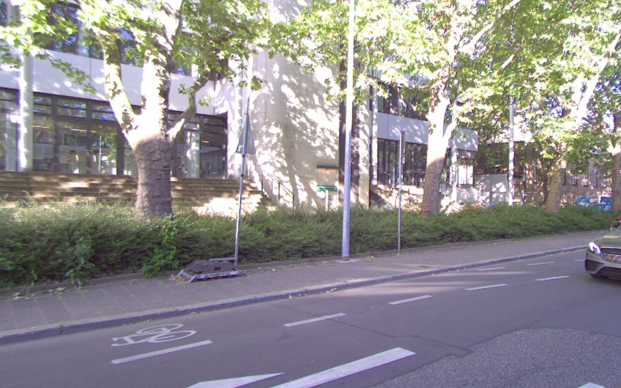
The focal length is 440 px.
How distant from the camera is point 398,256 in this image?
35.8 feet

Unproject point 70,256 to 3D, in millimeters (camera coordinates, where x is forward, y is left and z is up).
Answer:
(7230, 3813, -963)

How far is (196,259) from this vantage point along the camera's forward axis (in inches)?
326

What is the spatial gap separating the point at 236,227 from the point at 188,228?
4.08ft

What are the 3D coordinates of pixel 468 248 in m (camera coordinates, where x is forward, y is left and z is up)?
(12.81, -4.73, -1.56)

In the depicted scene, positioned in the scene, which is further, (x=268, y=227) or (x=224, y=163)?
(x=224, y=163)

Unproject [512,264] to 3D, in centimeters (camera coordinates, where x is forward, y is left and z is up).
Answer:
(1052, -499, -168)

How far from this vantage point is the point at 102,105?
945 inches

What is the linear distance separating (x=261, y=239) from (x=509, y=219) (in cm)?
1129

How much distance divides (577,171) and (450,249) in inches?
1758

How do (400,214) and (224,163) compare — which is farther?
(224,163)

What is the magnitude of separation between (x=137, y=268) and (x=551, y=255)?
10874mm

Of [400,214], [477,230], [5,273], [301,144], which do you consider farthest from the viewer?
[301,144]

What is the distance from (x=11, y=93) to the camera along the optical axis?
1829 centimetres

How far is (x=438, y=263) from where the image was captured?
408 inches

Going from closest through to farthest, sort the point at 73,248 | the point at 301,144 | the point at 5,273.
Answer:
1. the point at 5,273
2. the point at 73,248
3. the point at 301,144

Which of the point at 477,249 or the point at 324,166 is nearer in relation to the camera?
the point at 477,249

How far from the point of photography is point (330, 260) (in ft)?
33.7

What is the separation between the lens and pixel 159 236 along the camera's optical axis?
811 centimetres

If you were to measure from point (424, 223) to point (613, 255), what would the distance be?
575 cm

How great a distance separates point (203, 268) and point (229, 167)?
13.4 meters

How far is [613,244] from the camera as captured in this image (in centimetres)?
792

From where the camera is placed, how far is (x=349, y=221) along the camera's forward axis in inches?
465
